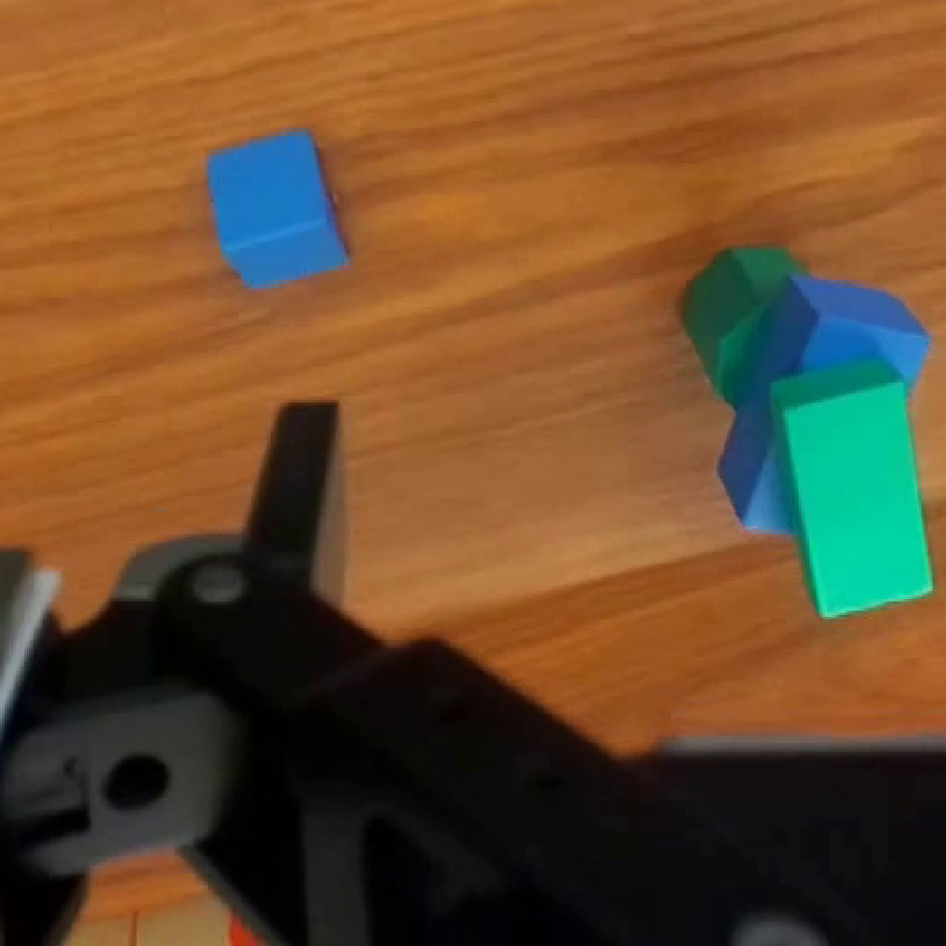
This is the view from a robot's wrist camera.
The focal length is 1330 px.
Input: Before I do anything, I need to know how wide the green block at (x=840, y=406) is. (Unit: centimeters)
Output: 2.9 cm
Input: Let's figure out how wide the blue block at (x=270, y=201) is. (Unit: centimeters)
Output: 3.1 cm
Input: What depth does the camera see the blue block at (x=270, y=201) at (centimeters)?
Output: 35.5 cm
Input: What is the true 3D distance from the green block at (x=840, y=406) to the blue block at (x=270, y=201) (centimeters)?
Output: 15.6 cm
